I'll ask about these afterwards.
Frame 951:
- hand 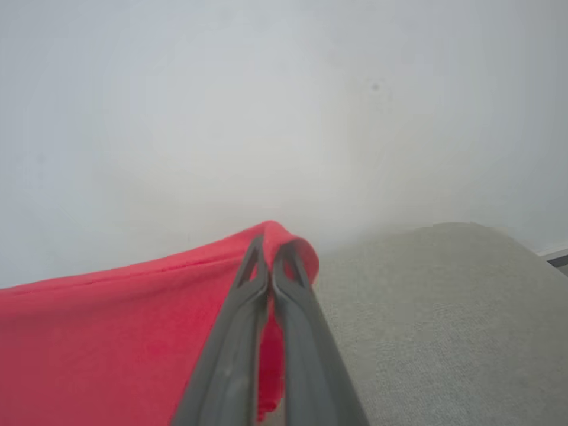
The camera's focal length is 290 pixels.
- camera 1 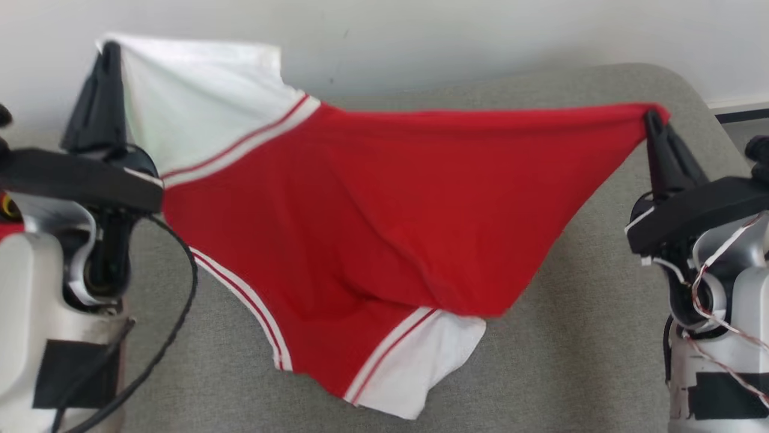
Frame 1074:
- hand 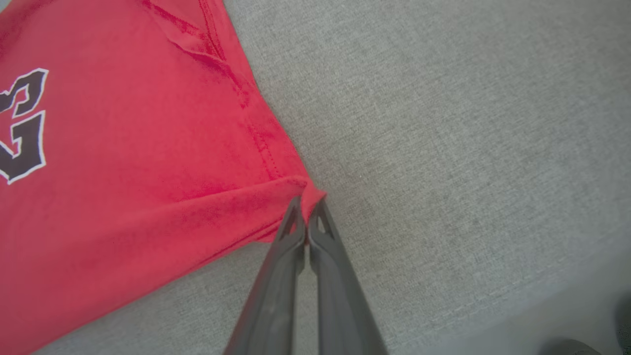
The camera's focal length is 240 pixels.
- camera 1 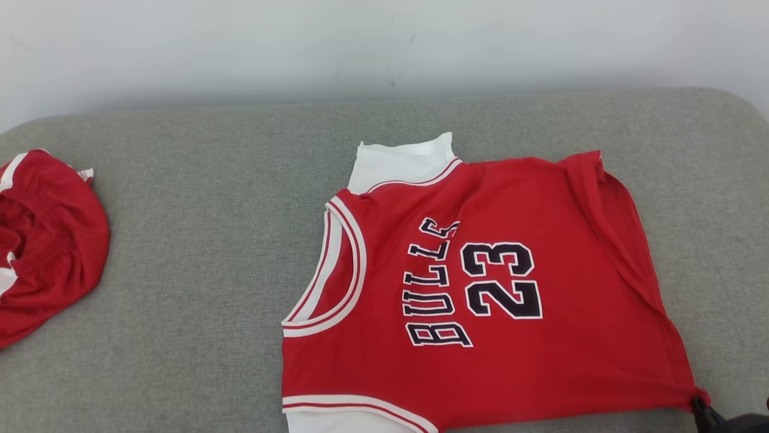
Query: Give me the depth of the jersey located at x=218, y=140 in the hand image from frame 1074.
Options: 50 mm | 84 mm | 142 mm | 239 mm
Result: 142 mm
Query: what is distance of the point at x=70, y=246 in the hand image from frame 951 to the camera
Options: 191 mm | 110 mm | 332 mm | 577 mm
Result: 577 mm
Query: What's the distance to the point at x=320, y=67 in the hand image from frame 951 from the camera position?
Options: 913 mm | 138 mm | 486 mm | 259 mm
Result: 486 mm
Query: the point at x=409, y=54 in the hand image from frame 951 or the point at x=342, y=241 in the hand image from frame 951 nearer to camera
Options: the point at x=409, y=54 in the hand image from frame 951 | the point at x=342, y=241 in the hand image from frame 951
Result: the point at x=409, y=54 in the hand image from frame 951
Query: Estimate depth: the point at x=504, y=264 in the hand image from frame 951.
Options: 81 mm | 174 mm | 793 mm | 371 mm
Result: 371 mm
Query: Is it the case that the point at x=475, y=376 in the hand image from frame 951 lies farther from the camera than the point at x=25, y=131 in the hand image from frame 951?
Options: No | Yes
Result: No
